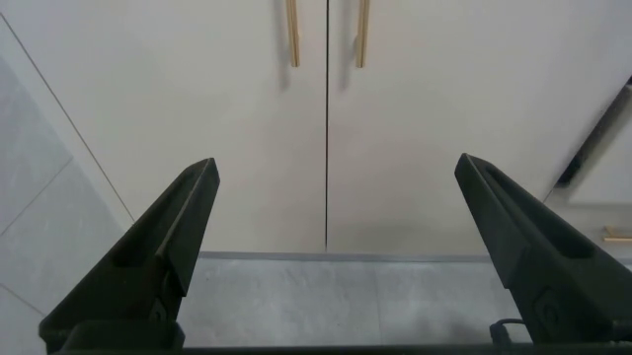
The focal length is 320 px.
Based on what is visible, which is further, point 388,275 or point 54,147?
point 388,275

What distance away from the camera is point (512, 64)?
0.385 m

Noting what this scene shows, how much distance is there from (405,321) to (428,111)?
0.466 metres

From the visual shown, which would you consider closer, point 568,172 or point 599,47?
point 599,47

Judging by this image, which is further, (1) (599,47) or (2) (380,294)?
(2) (380,294)

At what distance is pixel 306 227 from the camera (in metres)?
0.604

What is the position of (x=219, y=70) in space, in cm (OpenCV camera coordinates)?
(-11.6, -13.5, 39.7)

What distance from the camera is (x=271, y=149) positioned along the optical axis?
0.477 meters

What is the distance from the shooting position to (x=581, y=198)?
54.3cm

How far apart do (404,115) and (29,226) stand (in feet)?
1.806

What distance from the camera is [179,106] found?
1.429 ft

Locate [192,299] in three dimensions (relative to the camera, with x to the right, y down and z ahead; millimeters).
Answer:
(-273, 266, 718)

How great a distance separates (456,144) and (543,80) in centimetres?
12.7

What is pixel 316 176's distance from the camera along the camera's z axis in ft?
1.679

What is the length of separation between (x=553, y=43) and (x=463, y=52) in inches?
3.95

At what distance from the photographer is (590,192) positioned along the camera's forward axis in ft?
1.752

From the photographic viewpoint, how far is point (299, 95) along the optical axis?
0.414 metres

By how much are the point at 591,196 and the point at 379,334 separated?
0.458 metres

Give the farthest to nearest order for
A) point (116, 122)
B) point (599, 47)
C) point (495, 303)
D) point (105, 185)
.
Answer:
1. point (495, 303)
2. point (105, 185)
3. point (116, 122)
4. point (599, 47)

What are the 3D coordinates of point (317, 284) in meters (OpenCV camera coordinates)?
(0.006, 0.236, 0.730)

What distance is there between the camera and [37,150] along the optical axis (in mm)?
469

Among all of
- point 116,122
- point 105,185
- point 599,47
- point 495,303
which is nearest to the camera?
point 599,47

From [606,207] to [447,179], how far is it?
0.306 meters
